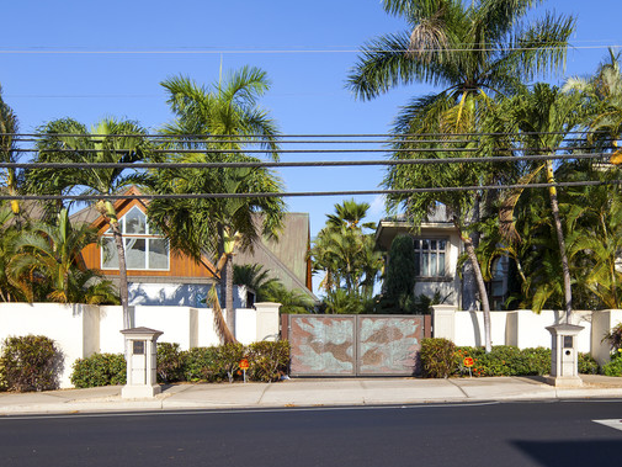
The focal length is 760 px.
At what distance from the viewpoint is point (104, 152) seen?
17514 mm

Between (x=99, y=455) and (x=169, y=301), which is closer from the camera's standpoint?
(x=99, y=455)

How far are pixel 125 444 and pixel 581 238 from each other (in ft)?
37.6

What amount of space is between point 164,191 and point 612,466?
13.1 meters

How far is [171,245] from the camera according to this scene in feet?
63.5

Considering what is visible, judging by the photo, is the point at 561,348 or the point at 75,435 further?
the point at 561,348

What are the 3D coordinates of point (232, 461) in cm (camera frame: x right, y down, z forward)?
(-91, 270, 927)

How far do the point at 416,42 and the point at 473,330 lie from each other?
25.3 feet

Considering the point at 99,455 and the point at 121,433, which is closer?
the point at 99,455

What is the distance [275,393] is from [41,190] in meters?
7.68

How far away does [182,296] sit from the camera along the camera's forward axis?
30.2 metres

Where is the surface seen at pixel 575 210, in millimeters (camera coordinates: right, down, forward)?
(6409, -564, 17746)

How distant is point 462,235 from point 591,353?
448 cm

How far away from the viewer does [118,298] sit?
20420 millimetres

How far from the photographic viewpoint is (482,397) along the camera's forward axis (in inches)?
594

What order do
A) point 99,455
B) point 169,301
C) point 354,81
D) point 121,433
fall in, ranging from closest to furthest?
point 99,455 < point 121,433 < point 354,81 < point 169,301

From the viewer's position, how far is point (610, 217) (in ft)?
57.9

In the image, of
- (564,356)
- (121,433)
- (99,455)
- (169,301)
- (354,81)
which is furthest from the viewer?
(169,301)

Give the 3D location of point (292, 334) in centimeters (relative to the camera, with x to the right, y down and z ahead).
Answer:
(-43, 253, 1935)

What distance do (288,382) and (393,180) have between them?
5.44 m

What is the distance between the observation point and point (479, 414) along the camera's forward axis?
1259 cm

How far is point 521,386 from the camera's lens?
16113 mm

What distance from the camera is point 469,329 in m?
20.0
